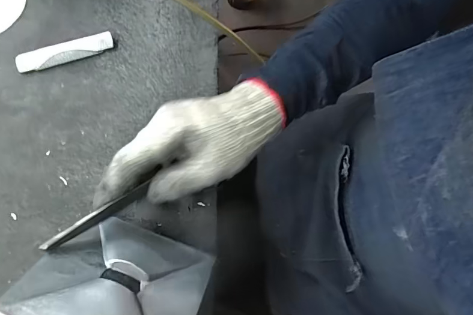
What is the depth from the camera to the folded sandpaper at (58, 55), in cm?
42.4
